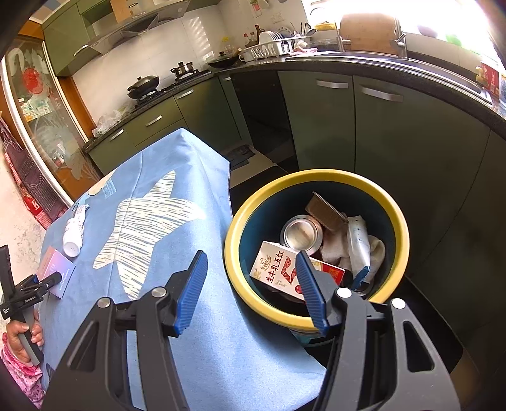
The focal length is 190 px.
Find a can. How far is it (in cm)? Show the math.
Location: (301, 233)
Endpoints: (283, 226), (322, 240)
Size in the image = sqrt((322 - 283)^2 + (240 - 226)^2) = 41 px
True size: about 6.0 cm
Distance from the camera = focal length * true size / size in the image = 190 * 6.0 / 41 = 27.8 cm
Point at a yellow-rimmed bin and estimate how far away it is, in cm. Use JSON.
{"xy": [261, 218], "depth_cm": 30.1}
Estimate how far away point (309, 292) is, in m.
0.088
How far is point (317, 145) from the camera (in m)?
0.770
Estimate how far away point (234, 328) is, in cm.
14.7
